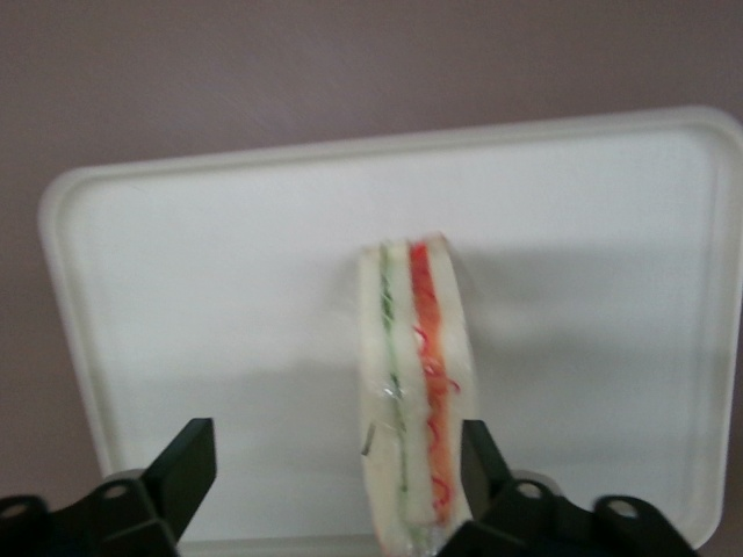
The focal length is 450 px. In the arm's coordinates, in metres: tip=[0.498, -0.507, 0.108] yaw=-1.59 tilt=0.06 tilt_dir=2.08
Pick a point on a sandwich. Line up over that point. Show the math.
Sandwich: at (415, 396)
Going straight down, the gripper lands at: (353, 375)
Gap right in the picture ≈ 0.028 m
Gap up in the picture ≈ -0.004 m
Picture right, in the arm's axes = (cos(yaw), sin(yaw)) = (cos(-1.59), sin(-1.59)) = (-0.019, -1.000)
Picture up, in the arm's axes = (-sin(yaw), cos(yaw)) = (1.000, -0.019)
Move = gap right × picture right + gap up × picture up = 0.028 × (-0.019, -1.000) + (-0.004) × (1.000, -0.019) = (-0.005, -0.028) m
New position = tip + move = (0.498, -0.507) + (-0.005, -0.028) = (0.493, -0.535) m
Length of the move = √((-0.005)² + (-0.028)²) = 0.028 m
Lined up to begin with (within 0.02 m)? 0.028 ≥ 0.02, so no
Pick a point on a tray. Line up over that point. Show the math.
Tray: at (209, 302)
Going straight down, the gripper lands at: (353, 375)
Gap right in the picture ≈ -0.089 m
Gap up in the picture ≈ 0.022 m
Picture right, in the arm's axes = (cos(yaw), sin(yaw)) = (cos(-1.59), sin(-1.59)) = (-0.019, -1.000)
Picture up, in the arm's axes = (-sin(yaw), cos(yaw)) = (1.000, -0.019)
Move = gap right × picture right + gap up × picture up = -0.089 × (-0.019, -1.000) + 0.022 × (1.000, -0.019) = (0.024, 0.089) m
New position = tip + move = (0.498, -0.507) + (0.024, 0.089) = (0.522, -0.418) m
Length of the move = √(0.024² + 0.089²) = 0.092 m
Lined up to begin with (within 0.02 m)? 0.092 ≥ 0.02, so no
